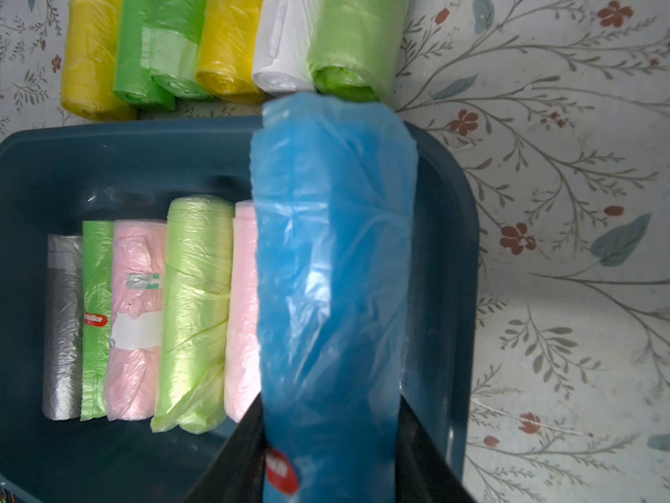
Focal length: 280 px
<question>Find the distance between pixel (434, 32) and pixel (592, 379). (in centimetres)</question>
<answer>22 centimetres</answer>
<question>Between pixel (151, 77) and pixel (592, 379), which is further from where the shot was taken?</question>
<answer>pixel (151, 77)</answer>
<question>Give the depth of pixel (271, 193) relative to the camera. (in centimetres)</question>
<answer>6 centimetres</answer>
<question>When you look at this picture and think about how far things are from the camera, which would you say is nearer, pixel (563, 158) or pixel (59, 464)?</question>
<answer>pixel (563, 158)</answer>
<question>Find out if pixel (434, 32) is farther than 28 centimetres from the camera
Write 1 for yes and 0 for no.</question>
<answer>0</answer>
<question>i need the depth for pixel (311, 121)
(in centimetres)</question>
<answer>6 centimetres</answer>
